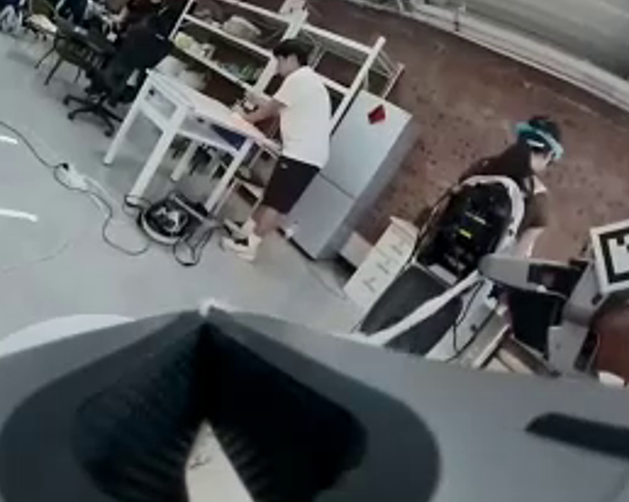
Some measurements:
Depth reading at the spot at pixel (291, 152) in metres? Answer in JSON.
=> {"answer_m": 2.31}
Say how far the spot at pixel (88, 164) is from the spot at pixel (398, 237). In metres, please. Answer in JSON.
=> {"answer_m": 2.36}
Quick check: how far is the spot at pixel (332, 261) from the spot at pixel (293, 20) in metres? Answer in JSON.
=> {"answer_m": 2.41}
